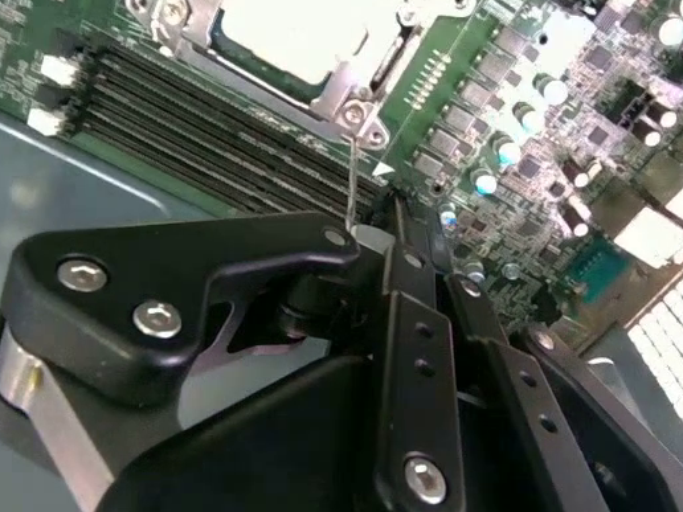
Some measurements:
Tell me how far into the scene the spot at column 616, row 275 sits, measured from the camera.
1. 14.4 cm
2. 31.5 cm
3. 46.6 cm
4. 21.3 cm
4. 21.3 cm
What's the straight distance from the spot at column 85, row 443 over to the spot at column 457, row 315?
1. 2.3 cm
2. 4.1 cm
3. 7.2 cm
3. 7.2 cm
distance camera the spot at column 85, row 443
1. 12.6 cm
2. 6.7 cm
2. 6.7 cm
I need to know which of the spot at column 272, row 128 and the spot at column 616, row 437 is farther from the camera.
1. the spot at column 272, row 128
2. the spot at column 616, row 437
1. the spot at column 272, row 128
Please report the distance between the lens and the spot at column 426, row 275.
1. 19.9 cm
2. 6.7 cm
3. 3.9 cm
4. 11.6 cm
4. 11.6 cm
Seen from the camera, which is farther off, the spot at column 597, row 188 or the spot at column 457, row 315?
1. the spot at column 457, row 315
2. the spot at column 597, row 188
2. the spot at column 597, row 188
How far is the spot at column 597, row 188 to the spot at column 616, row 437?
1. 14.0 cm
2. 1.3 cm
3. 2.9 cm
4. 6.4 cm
1. 14.0 cm
